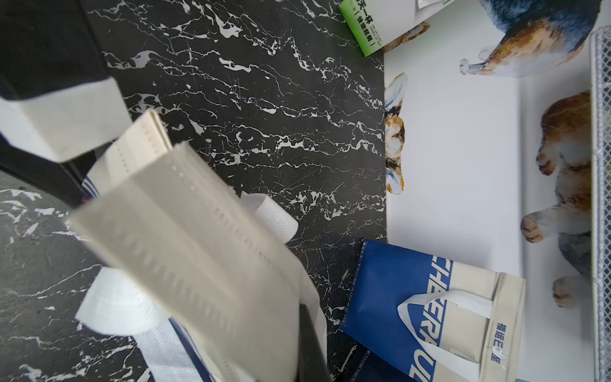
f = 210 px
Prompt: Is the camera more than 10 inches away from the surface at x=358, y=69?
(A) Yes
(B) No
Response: (A)

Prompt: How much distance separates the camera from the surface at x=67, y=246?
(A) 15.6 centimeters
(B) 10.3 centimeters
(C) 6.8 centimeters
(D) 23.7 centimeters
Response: (D)

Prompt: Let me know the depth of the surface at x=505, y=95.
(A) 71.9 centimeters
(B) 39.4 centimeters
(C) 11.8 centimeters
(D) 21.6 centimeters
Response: (B)

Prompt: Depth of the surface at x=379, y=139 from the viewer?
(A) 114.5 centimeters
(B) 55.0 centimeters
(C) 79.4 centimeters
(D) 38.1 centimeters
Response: (B)

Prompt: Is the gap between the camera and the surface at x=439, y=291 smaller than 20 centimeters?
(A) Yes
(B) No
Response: (B)

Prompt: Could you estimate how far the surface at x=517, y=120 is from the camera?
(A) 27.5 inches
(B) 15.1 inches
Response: (B)

